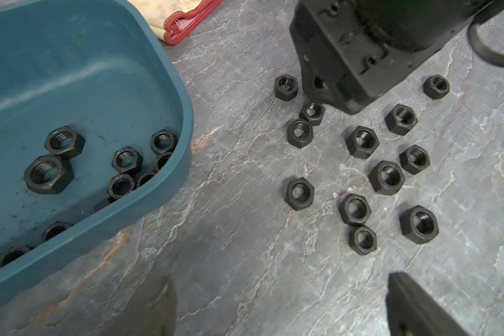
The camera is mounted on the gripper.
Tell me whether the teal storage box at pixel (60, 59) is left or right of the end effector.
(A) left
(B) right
(A)
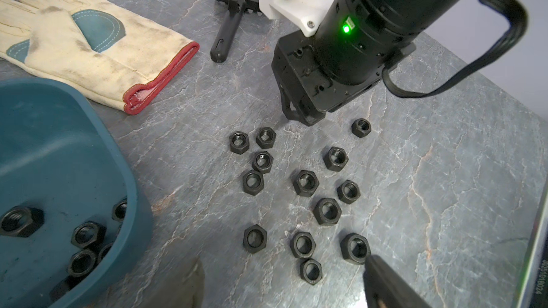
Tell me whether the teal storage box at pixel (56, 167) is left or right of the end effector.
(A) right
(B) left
(B)
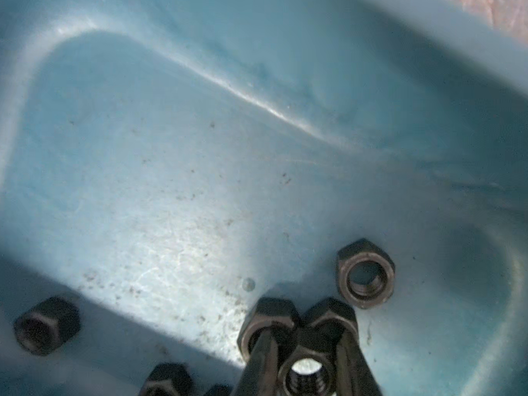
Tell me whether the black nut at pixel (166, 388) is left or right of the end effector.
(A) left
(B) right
(A)
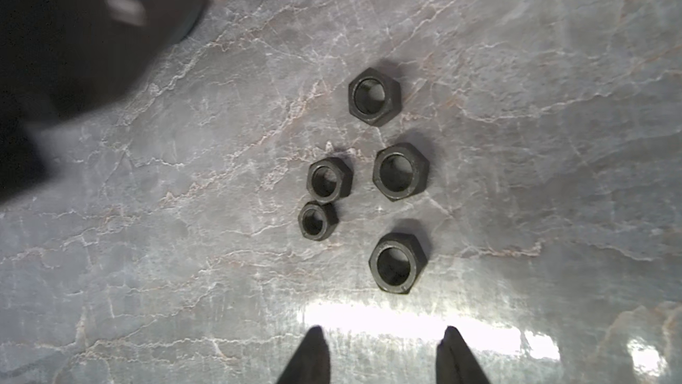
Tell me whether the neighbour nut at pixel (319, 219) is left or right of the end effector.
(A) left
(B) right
(A)
